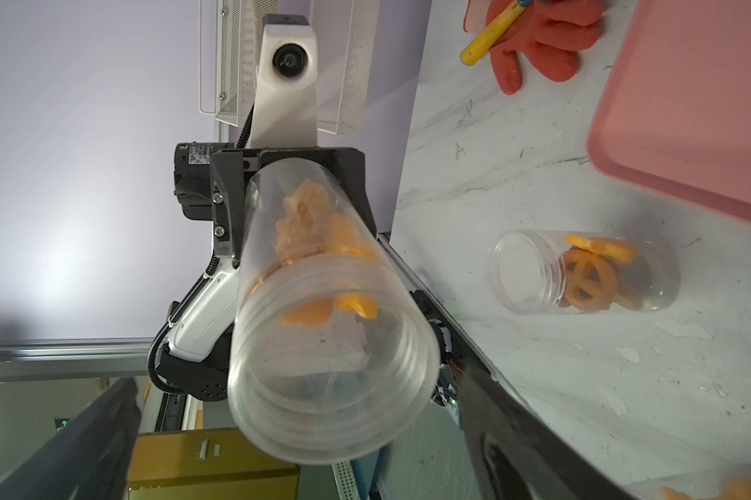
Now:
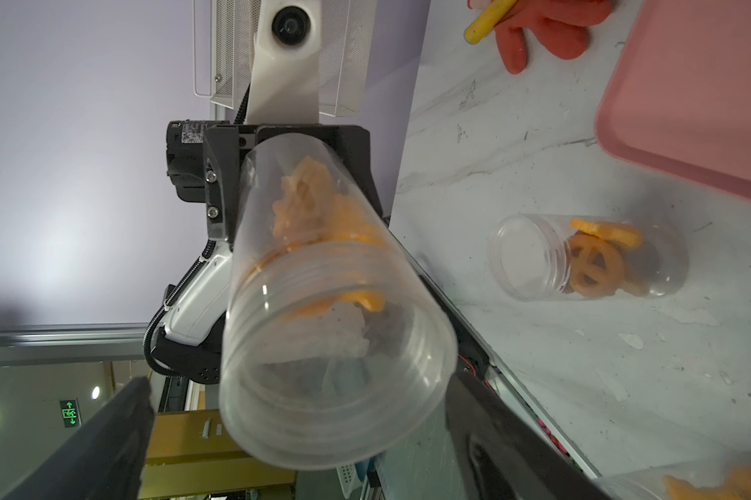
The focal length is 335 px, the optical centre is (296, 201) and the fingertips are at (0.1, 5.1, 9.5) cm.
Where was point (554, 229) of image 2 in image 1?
[549, 244]
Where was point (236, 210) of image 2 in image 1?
[242, 230]
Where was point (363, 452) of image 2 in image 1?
[359, 449]
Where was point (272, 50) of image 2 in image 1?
[273, 82]
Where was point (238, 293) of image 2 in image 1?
[244, 301]
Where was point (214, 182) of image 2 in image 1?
[221, 204]
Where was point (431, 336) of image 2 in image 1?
[417, 339]
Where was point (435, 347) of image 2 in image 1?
[420, 348]
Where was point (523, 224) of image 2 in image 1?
[519, 239]
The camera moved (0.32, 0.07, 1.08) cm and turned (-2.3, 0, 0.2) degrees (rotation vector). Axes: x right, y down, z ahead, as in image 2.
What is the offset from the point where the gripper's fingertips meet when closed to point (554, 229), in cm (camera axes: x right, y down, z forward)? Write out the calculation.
Match in image 1: (549, 244)
Lens distortion: small
Without the rotation = (549, 244) rotated by (2.3, 0, -0.2) degrees = (548, 230)
Shift in x = 548 - 554 = -6 px, too small to triangulate
Depth by eye ≈ 24.8 cm
Right of the camera = (x - centre x) · depth / focal length = (554 - 296) · 24.8 / 335 = 19.1 cm
Down from the camera = (y - centre y) · depth / focal length = (229 - 201) · 24.8 / 335 = 2.1 cm
From the fingertips = (right, down, depth) - fingertips = (19.1, 2.1, 24.8) - (0.1, 5.1, 9.5) = (19.0, -3.0, 15.3) cm
Between the fingers? no
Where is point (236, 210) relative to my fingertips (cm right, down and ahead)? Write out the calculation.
Match in image 1: (242, 230)
Lens distortion: small
Without the rotation = (242, 230) rotated by (2.3, 0, -0.2) degrees = (242, 217)
Shift in y = 217 - 210 = 7 px, too small to triangulate
Depth by eye ≈ 16.2 cm
Right of the camera = (x - centre x) · depth / focal length = (236 - 296) · 16.2 / 335 = -2.9 cm
Down from the camera = (y - centre y) · depth / focal length = (210 - 201) · 16.2 / 335 = 0.4 cm
From the fingertips = (right, down, depth) - fingertips = (-2.9, 0.4, 16.2) - (0.1, 5.1, 9.5) = (-3.0, -4.7, 6.7) cm
Between the fingers? no
